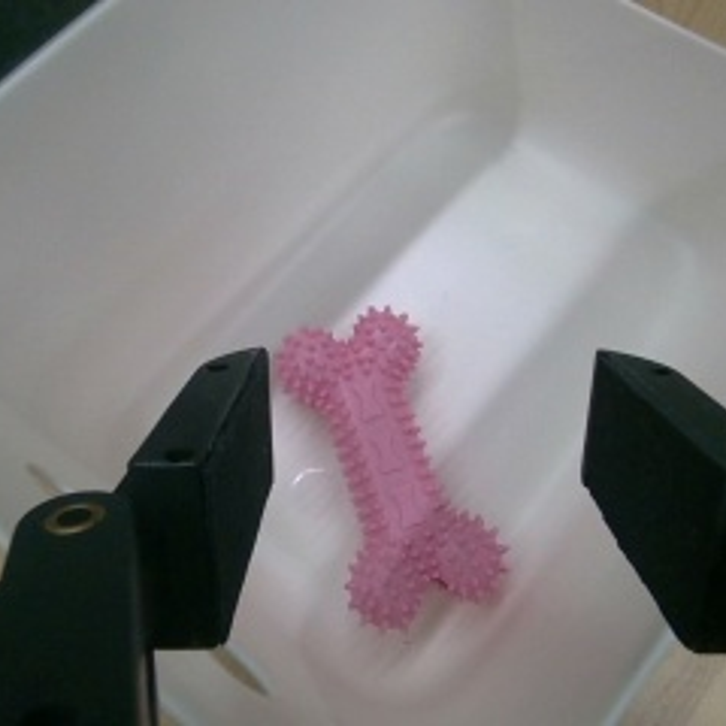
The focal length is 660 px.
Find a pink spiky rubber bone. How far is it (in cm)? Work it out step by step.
Pixel: (391, 461)
Edge pixels: (348, 333), (433, 595)
Span in the image = √((433 - 348)² + (595 - 333)²) = 275 px
Physical span ≈ 10.4 cm
Distance from the camera = focal length × physical span / span in the image = 660 × 10.4 / 275 = 25.0 cm
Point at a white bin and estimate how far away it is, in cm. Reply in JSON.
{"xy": [101, 213], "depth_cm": 20.3}
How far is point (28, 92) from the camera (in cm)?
16.0
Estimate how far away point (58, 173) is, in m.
0.18
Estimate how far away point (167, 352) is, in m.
0.27
